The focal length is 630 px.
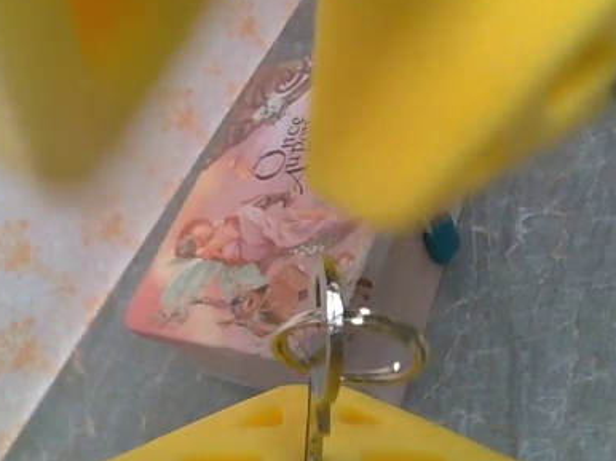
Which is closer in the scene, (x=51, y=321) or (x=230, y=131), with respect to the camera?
(x=230, y=131)

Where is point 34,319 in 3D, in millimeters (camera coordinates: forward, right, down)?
(589, -255, 83)

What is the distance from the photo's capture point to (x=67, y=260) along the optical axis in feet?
1.99

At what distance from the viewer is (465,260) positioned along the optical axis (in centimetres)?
41.2

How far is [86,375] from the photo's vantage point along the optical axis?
55.7 centimetres

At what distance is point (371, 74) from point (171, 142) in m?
0.62

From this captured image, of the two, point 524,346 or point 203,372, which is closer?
point 524,346

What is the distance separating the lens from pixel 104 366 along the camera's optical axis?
1.806 ft

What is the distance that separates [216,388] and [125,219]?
0.820ft

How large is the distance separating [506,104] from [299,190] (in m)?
0.34

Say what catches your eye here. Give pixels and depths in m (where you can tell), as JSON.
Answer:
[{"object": "ring", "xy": [351, 340]}, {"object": "pink box", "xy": [249, 254], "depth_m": 0.395}]

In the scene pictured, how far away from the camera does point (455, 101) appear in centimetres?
6.7

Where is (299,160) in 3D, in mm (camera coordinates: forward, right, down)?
(424, -6, -48)

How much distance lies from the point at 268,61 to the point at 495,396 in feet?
1.56

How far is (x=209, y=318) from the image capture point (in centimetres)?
38.1

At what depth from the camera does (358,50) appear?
7.1 centimetres

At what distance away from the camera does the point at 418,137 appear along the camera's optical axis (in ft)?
0.23

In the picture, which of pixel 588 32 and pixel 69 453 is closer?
pixel 588 32
